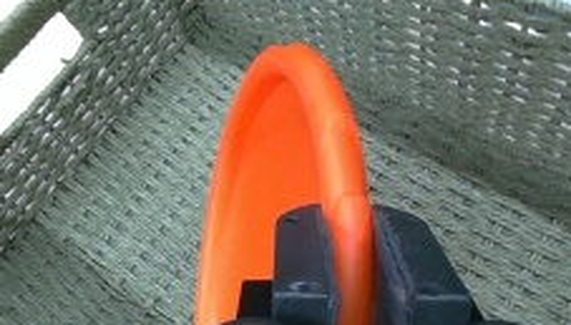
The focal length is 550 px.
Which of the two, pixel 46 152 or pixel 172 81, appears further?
pixel 172 81

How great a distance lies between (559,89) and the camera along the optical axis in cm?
25.8

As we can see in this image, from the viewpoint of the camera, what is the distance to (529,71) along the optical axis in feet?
0.857

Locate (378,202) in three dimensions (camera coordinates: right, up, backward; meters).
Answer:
(0.055, -0.024, -0.325)

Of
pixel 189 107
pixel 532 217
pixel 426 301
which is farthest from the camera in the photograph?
pixel 189 107

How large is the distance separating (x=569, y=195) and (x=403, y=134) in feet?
0.329

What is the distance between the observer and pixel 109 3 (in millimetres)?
348

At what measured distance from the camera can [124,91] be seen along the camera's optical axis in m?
0.388

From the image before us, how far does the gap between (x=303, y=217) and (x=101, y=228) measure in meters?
0.292

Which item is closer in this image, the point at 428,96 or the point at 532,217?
the point at 532,217

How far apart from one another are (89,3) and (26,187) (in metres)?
0.124

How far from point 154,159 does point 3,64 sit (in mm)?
109

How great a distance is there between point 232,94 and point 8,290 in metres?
0.198

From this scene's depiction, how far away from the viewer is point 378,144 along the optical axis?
13.51 inches

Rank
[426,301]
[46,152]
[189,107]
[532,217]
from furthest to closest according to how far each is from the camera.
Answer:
[189,107] > [46,152] > [532,217] > [426,301]

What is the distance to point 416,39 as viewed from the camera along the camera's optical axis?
11.54 inches

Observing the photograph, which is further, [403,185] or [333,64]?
[333,64]

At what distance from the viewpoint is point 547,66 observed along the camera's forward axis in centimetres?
25.2

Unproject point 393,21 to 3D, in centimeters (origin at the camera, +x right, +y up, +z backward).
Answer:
(5.7, 7.3, -29.4)

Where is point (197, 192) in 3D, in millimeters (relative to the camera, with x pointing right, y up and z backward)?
(-57, -20, -358)

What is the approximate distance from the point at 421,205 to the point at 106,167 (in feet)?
0.702

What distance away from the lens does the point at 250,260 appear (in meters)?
0.214

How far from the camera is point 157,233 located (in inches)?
13.78
